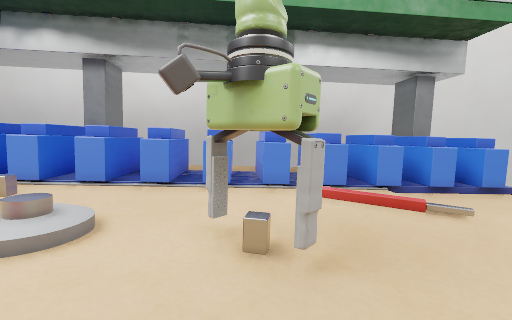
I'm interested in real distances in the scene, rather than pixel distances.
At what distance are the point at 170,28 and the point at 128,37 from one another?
0.131m

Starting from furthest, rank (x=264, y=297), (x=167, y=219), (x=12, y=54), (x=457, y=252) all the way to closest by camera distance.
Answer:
(x=12, y=54)
(x=167, y=219)
(x=457, y=252)
(x=264, y=297)

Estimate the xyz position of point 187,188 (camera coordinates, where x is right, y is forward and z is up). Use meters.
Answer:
(-0.144, 0.530, -0.060)

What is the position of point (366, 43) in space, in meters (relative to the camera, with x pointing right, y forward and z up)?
(0.365, 0.831, 0.385)

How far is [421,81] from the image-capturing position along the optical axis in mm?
908

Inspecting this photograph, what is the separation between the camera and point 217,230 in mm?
297

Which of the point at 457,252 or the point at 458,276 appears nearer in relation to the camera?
the point at 458,276

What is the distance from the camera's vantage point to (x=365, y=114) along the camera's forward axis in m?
1.416

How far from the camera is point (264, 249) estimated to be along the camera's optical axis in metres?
0.237

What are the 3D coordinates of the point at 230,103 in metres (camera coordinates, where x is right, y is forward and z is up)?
(-0.024, 0.237, 0.053)

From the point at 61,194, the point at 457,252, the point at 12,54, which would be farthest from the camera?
the point at 12,54

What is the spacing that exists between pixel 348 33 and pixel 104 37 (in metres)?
0.769

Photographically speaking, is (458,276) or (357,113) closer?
(458,276)

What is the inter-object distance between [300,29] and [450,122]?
1198 mm

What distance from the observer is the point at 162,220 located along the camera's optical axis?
0.326 m

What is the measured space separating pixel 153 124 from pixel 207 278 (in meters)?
1.275

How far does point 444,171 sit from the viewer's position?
0.581 metres

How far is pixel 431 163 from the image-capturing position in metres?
0.580

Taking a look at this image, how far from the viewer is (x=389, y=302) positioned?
0.174m

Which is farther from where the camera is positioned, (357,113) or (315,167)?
(357,113)

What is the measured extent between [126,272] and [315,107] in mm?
206

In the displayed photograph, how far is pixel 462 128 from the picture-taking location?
4.815 ft

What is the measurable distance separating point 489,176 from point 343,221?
497 millimetres
